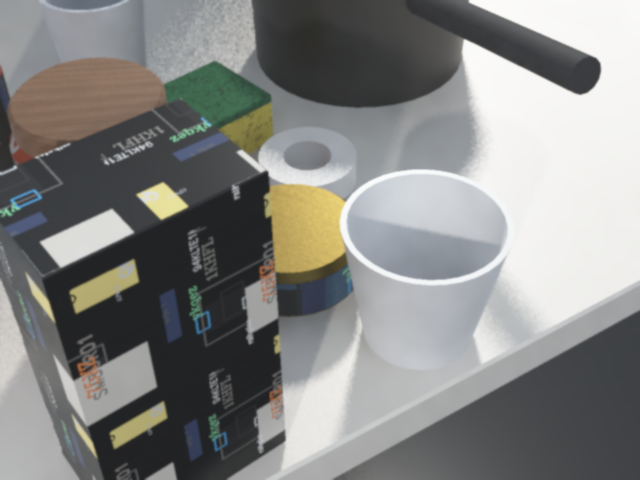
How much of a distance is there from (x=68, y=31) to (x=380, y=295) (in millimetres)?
297

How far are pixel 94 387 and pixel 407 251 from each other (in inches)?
8.80

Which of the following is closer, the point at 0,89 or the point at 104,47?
the point at 0,89

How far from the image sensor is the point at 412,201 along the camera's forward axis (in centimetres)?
49.6

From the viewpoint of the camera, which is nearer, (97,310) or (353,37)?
(97,310)

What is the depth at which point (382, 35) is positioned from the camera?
2.066 feet

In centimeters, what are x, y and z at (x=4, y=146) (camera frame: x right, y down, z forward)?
(-19.4, -5.8, 55.9)

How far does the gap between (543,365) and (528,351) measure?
116.2cm

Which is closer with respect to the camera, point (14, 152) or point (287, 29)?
point (14, 152)

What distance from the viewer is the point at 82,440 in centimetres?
37.7

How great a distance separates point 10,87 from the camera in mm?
697

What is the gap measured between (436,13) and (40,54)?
1.098ft

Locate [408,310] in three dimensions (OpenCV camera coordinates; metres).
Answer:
(0.043, 0.035, 0.445)

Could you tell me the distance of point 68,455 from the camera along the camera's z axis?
434mm

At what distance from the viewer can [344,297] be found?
521 millimetres

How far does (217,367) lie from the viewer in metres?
0.38

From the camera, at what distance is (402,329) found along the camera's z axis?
1.509 ft
